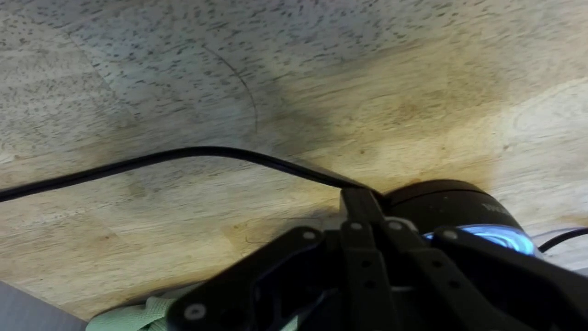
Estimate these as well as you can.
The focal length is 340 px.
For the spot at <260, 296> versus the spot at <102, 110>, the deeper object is the spot at <102, 110>.
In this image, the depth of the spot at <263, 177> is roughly 26.8cm.
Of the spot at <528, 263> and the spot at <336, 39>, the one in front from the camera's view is the spot at <528, 263>.
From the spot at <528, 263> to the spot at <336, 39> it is 14.3cm.
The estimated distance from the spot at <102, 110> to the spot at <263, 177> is 11.9cm.
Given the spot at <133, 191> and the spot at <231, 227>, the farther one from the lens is the spot at <231, 227>.
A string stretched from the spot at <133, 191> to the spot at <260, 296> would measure 20.5cm.
